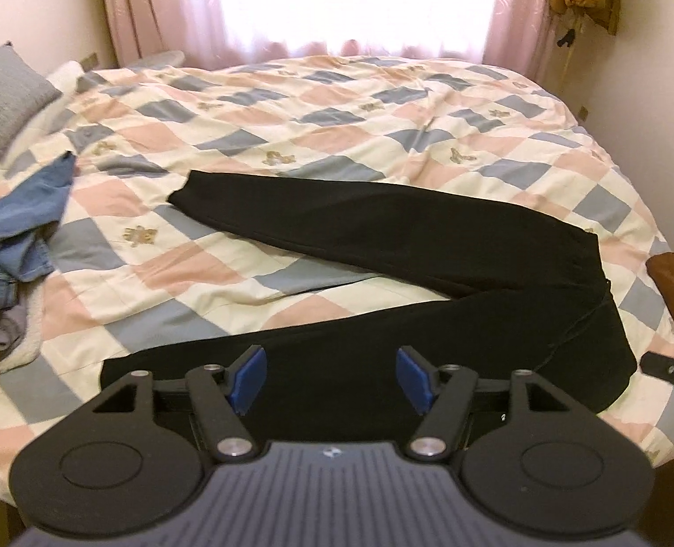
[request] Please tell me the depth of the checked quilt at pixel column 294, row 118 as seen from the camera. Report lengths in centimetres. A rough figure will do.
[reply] It's about 83cm away.
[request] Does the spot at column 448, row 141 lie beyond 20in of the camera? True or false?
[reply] True.
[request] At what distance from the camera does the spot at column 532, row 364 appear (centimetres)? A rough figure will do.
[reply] Estimated at 42cm.
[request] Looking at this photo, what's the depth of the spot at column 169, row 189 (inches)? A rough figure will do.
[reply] 25in.
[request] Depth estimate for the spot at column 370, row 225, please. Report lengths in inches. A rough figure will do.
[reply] I'd say 23in.
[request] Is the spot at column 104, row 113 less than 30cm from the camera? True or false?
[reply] False.
